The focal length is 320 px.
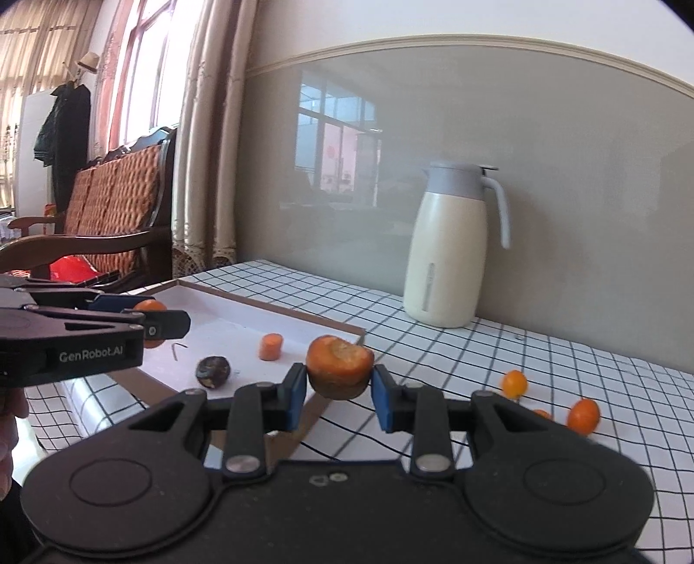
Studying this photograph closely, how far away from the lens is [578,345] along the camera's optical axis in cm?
47.2

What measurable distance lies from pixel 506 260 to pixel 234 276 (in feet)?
1.85

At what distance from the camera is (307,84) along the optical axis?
67.7cm

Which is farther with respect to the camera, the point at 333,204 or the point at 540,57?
the point at 333,204

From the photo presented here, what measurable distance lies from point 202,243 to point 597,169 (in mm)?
935

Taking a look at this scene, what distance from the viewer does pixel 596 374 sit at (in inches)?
15.00

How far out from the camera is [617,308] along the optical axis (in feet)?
1.43

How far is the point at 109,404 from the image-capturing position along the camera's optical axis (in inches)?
10.23

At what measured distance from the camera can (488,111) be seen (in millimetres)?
490

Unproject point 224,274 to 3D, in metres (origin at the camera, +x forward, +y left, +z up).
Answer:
(0.705, 0.266, 0.052)

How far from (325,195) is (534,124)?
1.571ft

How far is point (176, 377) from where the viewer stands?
32.5cm

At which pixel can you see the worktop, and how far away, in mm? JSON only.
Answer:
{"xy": [541, 347], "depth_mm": 468}

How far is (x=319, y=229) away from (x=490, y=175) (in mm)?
403

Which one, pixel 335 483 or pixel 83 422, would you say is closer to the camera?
pixel 335 483

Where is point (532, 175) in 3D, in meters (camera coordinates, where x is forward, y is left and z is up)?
(0.479, -0.345, 0.219)

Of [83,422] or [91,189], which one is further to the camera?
[91,189]

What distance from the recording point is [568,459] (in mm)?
50
